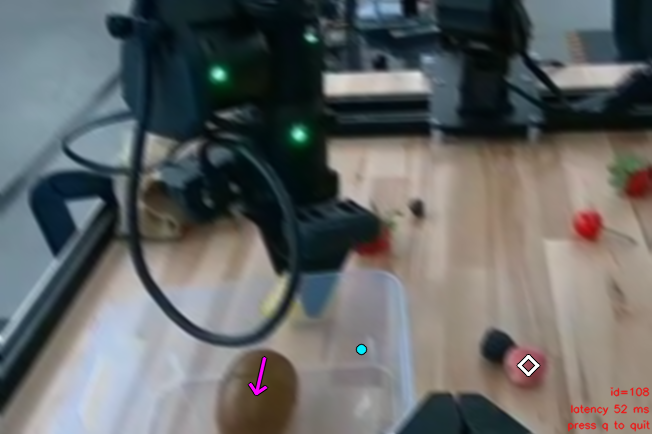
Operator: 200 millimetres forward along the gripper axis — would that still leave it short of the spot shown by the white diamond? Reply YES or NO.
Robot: YES.
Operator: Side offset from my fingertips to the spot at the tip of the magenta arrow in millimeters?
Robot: Left: 106 millimetres.
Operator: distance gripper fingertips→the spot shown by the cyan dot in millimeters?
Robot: 373 millimetres.
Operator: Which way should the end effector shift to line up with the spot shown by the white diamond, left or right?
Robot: Right.
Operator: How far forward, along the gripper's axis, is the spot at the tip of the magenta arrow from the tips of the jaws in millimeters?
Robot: 268 millimetres.
